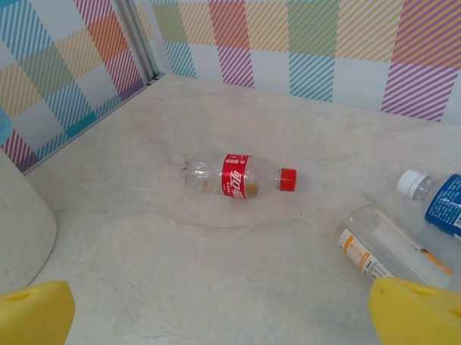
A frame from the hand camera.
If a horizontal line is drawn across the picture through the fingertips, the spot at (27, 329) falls below it.
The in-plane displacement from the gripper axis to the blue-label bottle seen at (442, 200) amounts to 0.23 m right and 0.08 m down.
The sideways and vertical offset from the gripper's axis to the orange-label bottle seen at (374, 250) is 0.16 m right and 0.12 m down.
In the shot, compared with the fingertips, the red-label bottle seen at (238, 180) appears higher.
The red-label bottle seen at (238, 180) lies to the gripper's right.
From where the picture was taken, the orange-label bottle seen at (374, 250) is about 0.29 m away.
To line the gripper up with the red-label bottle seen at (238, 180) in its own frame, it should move 0.03 m right and 0.10 m down.
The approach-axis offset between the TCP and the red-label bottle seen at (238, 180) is 0.28 m.
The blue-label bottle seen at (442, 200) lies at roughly 0.30 m from the camera.
